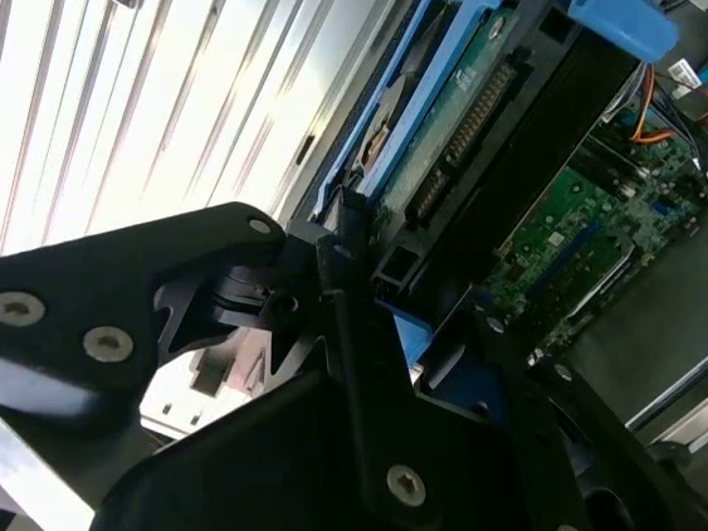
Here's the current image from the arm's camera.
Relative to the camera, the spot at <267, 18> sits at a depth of 0.427 m.
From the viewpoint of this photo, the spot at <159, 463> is 0.062 m away.
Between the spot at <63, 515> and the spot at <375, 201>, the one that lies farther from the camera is the spot at <375, 201>.
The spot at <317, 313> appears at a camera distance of 0.104 m.
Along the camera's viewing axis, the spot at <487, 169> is 0.110 m out.
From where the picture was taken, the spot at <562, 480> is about 0.082 m away.
